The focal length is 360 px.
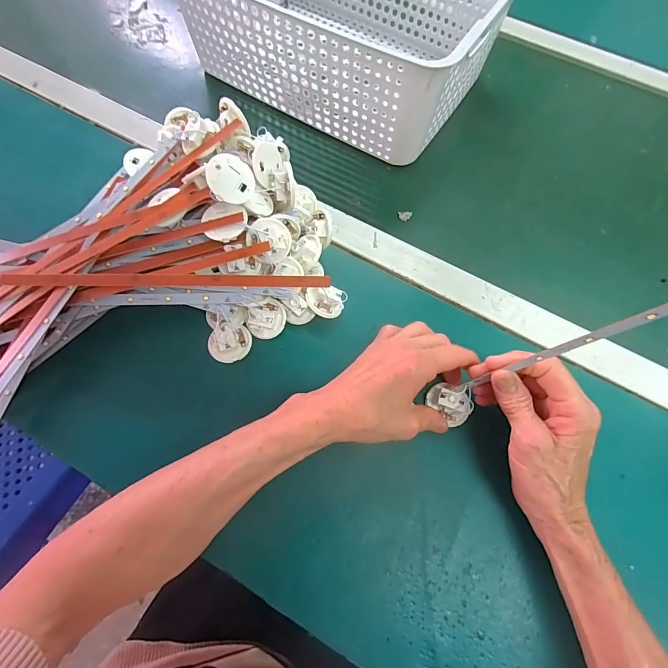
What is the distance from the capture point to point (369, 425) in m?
0.260

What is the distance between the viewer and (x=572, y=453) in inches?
9.65

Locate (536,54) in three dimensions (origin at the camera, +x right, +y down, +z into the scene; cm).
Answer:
(28.6, -39.3, 51.2)

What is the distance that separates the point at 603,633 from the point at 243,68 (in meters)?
0.608

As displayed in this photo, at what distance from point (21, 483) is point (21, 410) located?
35.7cm

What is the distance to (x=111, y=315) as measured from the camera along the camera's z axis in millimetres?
337

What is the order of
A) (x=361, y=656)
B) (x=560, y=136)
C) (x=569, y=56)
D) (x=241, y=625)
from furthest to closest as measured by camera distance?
(x=569, y=56)
(x=560, y=136)
(x=241, y=625)
(x=361, y=656)

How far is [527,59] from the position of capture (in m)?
0.508

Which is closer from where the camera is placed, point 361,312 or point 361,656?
point 361,656

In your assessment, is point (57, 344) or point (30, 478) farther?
point (30, 478)

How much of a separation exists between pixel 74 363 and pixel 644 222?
62.2 centimetres

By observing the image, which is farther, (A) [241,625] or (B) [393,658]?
(A) [241,625]

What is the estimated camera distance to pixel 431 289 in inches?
14.40

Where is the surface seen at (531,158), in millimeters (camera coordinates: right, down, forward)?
(242, -215, 445)

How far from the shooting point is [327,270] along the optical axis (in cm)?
36.7

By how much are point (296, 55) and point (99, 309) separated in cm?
31.4

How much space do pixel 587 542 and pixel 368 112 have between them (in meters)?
0.418

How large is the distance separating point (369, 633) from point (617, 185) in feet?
1.744

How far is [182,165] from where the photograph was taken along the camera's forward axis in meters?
0.330

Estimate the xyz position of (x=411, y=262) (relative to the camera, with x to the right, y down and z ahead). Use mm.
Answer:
(80, -74, 375)

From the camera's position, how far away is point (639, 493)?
299mm

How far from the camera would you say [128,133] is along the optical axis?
43.4 cm

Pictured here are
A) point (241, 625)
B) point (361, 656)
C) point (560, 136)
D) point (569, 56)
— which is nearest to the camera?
point (361, 656)
